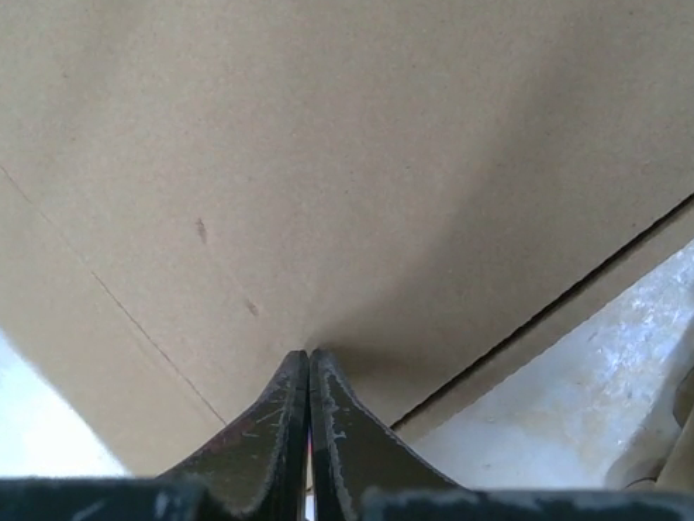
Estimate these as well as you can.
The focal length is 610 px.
the point at (399,352) camera range	143 millimetres.
depth gap the point at (321,247) vs the point at (292,376)	22 millimetres.
line length the point at (399,352) to the point at (539,221)	43 millimetres.
proximity winner the point at (109,173) vs the point at (539,221)	The point at (539,221).
farther target (the point at (334,159), the point at (137,376))	The point at (137,376).
